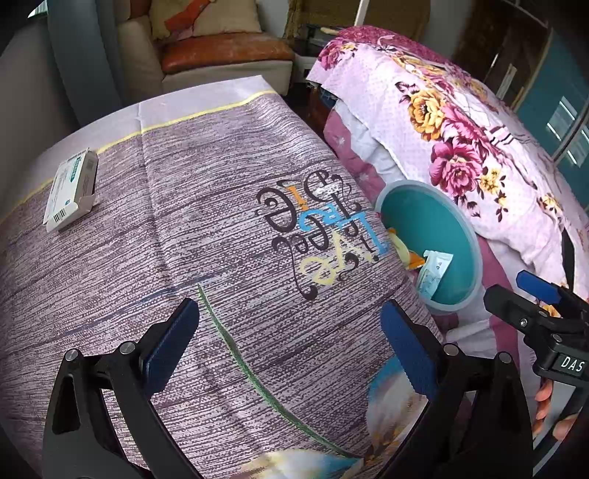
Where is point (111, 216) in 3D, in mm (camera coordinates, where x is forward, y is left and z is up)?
(187, 188, 24)

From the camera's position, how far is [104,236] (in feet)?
0.575

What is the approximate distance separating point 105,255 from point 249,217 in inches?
5.96

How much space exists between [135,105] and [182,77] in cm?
67.5

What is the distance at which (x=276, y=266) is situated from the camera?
190 mm

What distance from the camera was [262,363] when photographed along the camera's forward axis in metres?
0.149

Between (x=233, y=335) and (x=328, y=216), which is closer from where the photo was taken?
(x=233, y=335)

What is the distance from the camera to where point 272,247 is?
19.8cm

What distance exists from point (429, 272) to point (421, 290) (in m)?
0.039

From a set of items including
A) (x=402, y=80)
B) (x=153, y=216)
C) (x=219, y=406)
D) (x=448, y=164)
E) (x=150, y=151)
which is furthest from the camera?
(x=402, y=80)

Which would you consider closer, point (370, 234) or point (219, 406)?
point (219, 406)

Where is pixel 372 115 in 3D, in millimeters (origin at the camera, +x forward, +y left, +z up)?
(490, -215, 319)

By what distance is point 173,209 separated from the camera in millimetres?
201

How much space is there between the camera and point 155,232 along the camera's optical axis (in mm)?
187

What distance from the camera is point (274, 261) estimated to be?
0.629 feet

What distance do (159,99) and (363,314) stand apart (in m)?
0.461

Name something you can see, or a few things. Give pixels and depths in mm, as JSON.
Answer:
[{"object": "cloth-covered table", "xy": [221, 240], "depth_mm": 195}]

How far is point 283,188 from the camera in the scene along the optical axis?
0.763 ft
